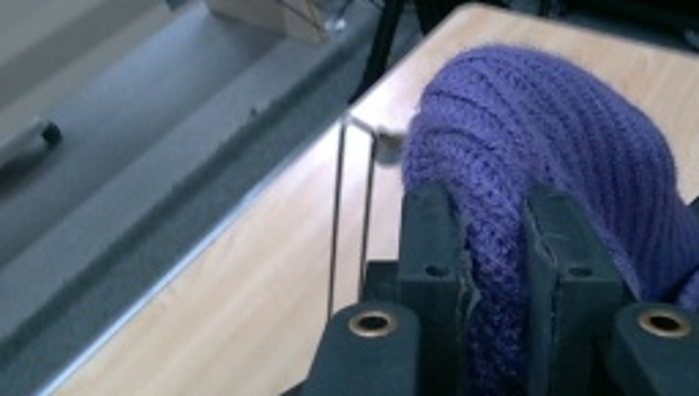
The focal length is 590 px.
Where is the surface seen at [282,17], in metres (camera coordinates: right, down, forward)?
(-0.197, -0.548, 1.836)

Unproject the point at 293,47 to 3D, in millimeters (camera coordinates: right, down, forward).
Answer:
(-164, -456, 1833)

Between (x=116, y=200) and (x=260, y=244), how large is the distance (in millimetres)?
1149

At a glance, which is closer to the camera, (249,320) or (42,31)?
(249,320)

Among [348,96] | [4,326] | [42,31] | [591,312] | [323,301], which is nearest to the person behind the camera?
[591,312]

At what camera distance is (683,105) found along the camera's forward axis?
52.8 cm

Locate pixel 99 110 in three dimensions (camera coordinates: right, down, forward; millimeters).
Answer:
(-742, -263, 1885)

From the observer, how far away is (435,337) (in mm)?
78

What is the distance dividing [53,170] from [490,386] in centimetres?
186.1

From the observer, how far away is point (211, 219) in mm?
1465

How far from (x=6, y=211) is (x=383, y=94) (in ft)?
4.591

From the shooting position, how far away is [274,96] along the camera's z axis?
1702mm

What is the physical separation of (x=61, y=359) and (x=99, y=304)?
5.19 inches

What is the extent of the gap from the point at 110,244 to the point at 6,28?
20.45 inches

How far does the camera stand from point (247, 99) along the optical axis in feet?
5.653

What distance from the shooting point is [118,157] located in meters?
1.711

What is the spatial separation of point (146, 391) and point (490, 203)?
467 mm

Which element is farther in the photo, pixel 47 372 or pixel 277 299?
pixel 47 372

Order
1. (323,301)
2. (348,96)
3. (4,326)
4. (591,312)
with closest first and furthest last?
(591,312)
(323,301)
(4,326)
(348,96)

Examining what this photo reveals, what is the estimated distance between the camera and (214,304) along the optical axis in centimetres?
53.5

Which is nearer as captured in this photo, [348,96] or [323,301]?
[323,301]

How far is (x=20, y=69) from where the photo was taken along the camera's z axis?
51.17 inches

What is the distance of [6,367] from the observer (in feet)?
4.426
